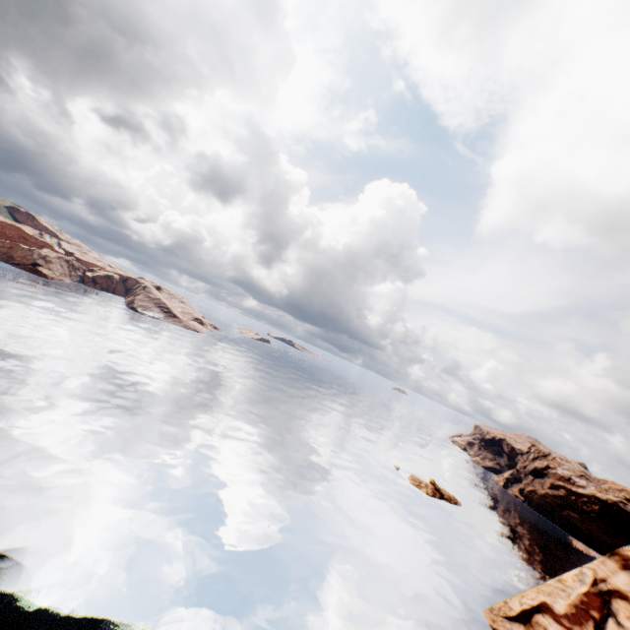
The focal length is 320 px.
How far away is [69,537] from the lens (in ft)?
69.7

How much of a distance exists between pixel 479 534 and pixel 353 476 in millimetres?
22325

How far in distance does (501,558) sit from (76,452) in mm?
57121

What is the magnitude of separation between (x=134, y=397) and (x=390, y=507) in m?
41.3

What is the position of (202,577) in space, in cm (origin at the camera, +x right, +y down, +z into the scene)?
(-807, 1879, 2256)

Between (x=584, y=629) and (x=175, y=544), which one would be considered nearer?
(x=175, y=544)

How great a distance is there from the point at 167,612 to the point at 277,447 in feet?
104

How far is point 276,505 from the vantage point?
35000mm

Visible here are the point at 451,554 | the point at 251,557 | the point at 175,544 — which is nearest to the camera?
the point at 175,544

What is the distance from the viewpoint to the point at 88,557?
20.5 m

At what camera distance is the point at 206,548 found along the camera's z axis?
25156 millimetres

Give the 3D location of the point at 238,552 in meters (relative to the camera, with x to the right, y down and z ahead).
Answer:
(-6.34, 19.75, 26.17)

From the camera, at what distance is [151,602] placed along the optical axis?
63.7ft

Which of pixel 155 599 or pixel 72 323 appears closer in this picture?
pixel 155 599

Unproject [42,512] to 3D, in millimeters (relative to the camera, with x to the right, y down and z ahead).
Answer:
(-19225, 13941, 22250)

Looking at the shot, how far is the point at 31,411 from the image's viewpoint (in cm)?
3272

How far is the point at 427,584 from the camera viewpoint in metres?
32.8

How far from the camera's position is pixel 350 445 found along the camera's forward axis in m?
68.8

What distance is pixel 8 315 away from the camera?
187 feet

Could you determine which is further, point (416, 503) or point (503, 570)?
point (416, 503)

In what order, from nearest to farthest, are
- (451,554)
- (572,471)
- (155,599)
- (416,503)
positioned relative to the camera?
(155,599) < (451,554) < (416,503) < (572,471)

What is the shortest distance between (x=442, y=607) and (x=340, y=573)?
1093cm

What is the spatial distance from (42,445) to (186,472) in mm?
13160
